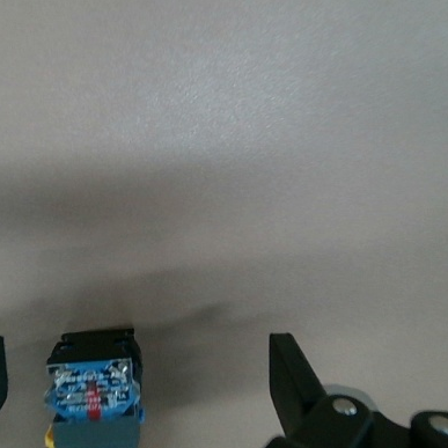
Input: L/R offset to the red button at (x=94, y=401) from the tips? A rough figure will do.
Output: Left 2 centimeters
